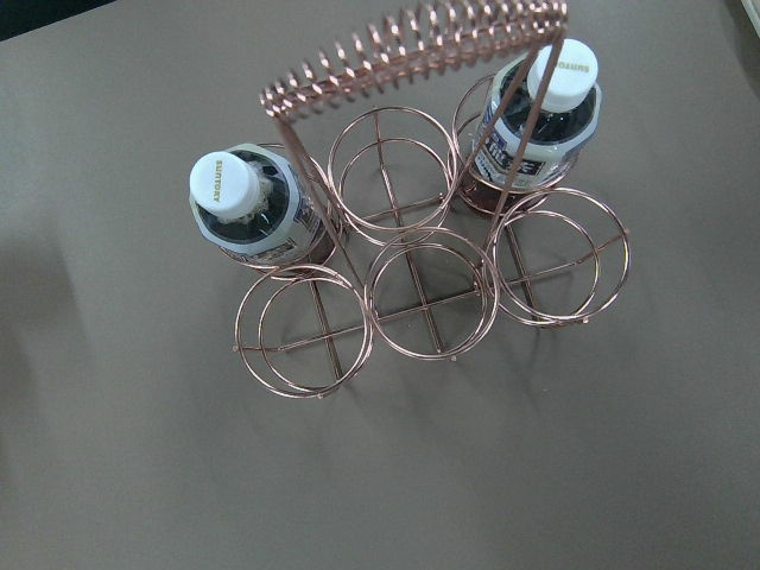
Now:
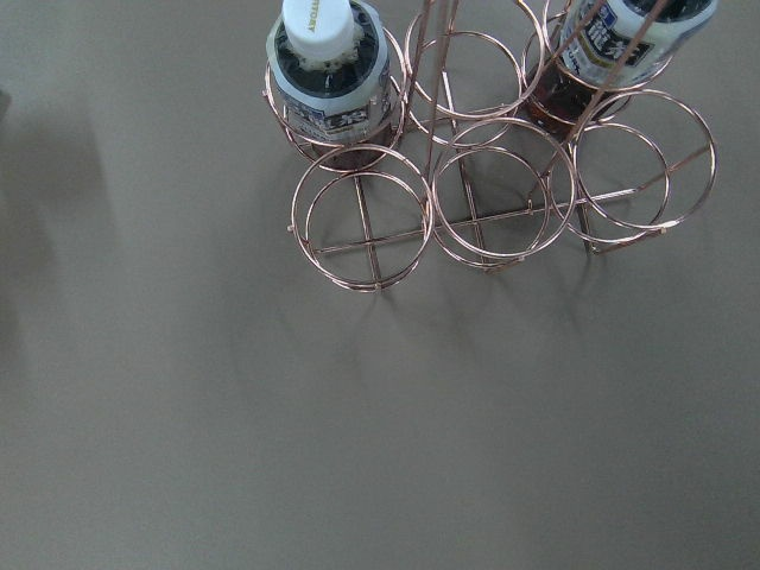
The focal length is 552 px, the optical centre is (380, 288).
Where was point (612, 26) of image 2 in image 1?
[504, 149]
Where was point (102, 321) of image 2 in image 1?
[81, 433]
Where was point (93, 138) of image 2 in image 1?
[62, 260]
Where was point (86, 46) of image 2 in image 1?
[51, 175]
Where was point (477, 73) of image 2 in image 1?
[415, 166]
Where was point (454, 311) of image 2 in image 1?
[413, 395]
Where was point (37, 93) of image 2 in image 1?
[9, 222]
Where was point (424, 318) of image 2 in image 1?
[385, 404]
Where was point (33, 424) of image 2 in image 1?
[22, 538]
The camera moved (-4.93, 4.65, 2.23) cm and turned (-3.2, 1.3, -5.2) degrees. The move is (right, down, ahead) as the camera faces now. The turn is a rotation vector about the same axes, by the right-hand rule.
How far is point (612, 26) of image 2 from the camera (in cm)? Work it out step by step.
Same point in image 1: (504, 149)
Lens distortion: small
Corrected for the turn = (504, 149) rotated by (3.2, -1.3, 5.2) degrees = (506, 128)
Disparity in x = 506 - 612 = -106 px
Pixels from centre = 506 - 380 = 126 px
Depth = (focal length · move right - pixels from centre · move ahead) / disparity = (552 · (-4.93) - 126 · 2.23) / (-106) = (-2721.36 - 280.98) / (-106) = -3002.34 / (-106) = 28.3 cm
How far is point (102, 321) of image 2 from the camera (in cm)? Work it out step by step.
Same point in image 1: (81, 433)
Lens distortion: small
Corrected for the turn = (81, 433) rotated by (3.2, -1.3, 5.2) degrees = (58, 374)
Disparity in y = 374 - 321 = 53 px
Pixels from centre = 374 - 288 = 86 px
Depth = (focal length · move down - pixels from centre · move ahead) / disparity = (552 · 4.65 - 86 · 2.23) / 53 = (2566.8 - 191.78) / 53 = 2375.02 / 53 = 44.8 cm
